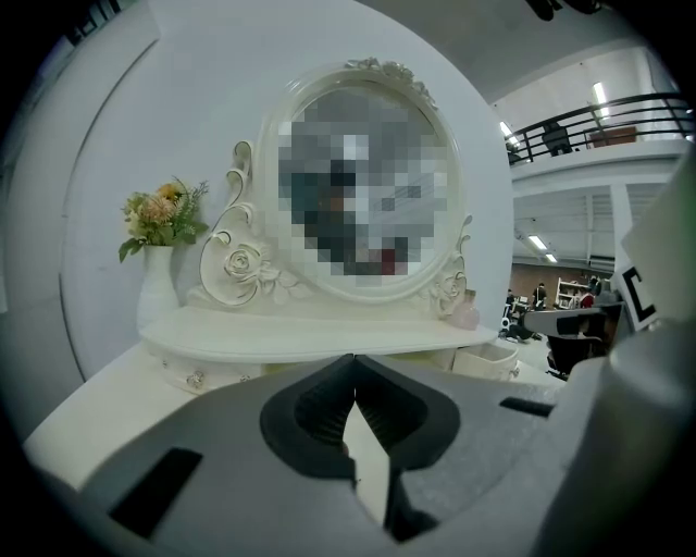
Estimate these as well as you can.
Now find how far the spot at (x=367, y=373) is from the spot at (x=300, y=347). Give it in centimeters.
14.9 cm.

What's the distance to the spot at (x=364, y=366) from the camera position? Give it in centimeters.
9.0 cm.

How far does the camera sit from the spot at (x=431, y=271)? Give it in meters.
0.382 m.

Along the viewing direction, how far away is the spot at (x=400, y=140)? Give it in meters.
0.358 m.

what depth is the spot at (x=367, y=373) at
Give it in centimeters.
8.8 cm.

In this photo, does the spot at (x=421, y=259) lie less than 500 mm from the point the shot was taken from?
Yes.

